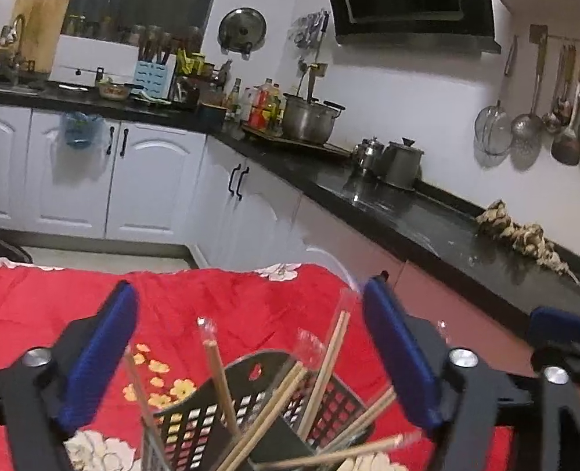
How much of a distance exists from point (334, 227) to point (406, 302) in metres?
0.267

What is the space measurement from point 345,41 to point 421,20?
51.6 cm

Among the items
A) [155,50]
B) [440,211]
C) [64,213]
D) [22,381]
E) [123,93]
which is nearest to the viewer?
[22,381]

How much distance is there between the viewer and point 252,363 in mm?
246

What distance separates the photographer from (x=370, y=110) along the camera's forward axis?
1503mm

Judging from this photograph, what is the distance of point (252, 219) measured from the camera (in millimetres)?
1195

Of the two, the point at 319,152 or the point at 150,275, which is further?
the point at 319,152

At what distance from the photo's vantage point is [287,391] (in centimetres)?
22.3

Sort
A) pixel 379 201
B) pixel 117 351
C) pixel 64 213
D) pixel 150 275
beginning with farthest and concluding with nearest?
pixel 64 213 > pixel 379 201 > pixel 150 275 > pixel 117 351

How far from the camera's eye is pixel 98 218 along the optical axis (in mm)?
1505

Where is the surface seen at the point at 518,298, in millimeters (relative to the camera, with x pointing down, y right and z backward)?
(108, 364, -479)

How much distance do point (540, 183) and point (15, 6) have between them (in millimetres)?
2485

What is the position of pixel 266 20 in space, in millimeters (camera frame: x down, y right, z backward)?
(-1349, -116, -1967)

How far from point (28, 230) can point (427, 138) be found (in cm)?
177.4

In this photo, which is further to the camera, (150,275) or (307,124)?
(307,124)

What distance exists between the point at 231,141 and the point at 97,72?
1.023 meters

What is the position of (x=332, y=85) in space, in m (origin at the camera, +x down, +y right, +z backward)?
(-0.767, 0.234, -1.731)

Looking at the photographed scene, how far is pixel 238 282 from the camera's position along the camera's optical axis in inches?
25.09

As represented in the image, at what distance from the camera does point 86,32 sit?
1.538 m

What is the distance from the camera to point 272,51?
6.798 ft

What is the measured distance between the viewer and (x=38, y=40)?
135.7 centimetres

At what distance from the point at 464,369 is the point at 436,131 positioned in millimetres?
1311

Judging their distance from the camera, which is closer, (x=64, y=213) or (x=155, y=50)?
(x=64, y=213)
